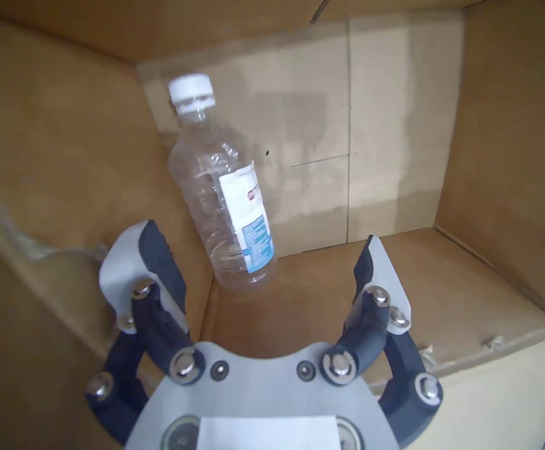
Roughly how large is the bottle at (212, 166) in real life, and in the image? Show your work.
Actual size ~ 17.3 cm
Opposite edges: (174, 79), (262, 280)
Apparent size = sqrt((262 - 174)**2 + (280 - 79)**2) = 219 px
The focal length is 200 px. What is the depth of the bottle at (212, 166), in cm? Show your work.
Depth = focal length * actual size / apparent size = 200 * 17.3 / 219 = 15.8 cm
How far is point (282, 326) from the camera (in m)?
0.180
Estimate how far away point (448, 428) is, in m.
0.119
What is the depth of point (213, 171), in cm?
14.6
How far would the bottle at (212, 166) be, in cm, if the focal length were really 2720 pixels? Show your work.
Depth = focal length * actual size / apparent size = 2720 * 17.3 / 219 = 214.9 cm
